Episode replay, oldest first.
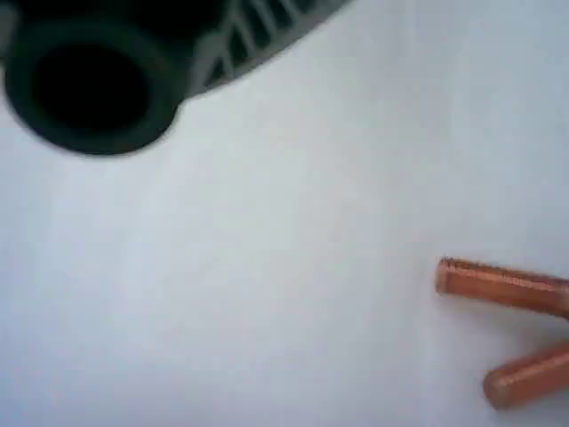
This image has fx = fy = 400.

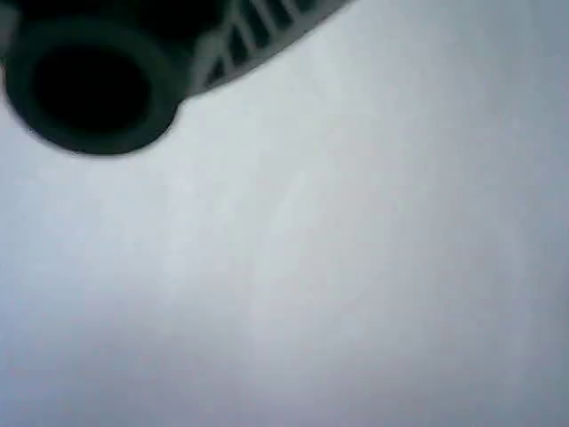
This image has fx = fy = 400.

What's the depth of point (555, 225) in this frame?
Approx. 7.6 inches
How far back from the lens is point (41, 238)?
Approx. 8.1 inches
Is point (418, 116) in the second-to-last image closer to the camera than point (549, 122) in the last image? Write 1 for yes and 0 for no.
0
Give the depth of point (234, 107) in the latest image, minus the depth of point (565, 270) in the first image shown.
-1.7 inches
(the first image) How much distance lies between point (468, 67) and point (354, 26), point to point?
Approx. 2.3 inches
